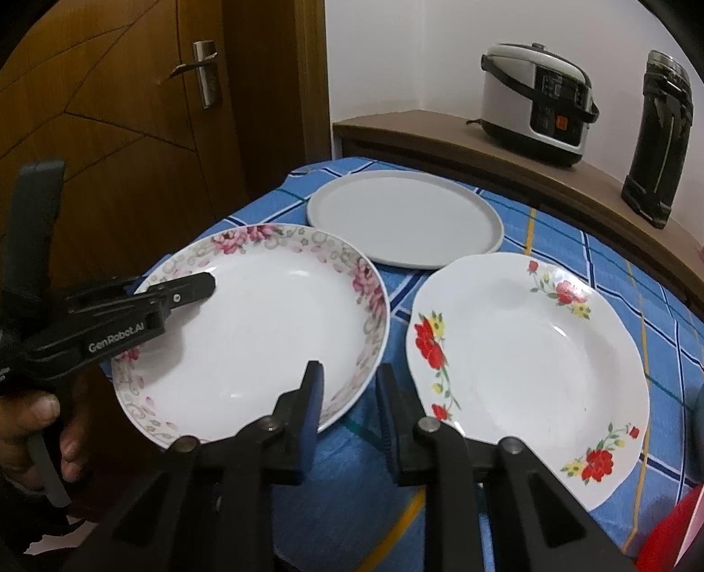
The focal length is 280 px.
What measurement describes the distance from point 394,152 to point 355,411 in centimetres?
42.9

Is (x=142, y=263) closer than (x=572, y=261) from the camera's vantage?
No

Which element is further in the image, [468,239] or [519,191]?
[519,191]

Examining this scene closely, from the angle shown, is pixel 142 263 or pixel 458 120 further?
pixel 458 120

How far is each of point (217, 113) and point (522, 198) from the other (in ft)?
1.913

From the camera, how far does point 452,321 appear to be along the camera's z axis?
15.7cm

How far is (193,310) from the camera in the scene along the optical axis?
17.3 cm

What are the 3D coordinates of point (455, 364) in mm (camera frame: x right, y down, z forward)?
(57, 42, 141)

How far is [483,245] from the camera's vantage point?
0.789 ft

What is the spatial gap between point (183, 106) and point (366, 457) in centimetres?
60.1

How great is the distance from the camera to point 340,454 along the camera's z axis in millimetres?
115

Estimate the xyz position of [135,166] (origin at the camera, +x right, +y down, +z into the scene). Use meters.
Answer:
(-0.387, -0.222, 0.355)

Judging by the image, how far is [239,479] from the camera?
51mm

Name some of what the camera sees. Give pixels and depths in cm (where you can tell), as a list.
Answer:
- red-flowered plate (529, 363): 14.7 cm
- grey flat plate (403, 217): 27.5 cm
- wooden door (127, 103)

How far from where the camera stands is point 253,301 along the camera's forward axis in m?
0.184

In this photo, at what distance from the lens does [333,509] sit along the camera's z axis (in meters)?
0.095

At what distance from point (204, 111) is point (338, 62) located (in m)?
0.277

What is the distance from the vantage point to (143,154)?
1.182 ft
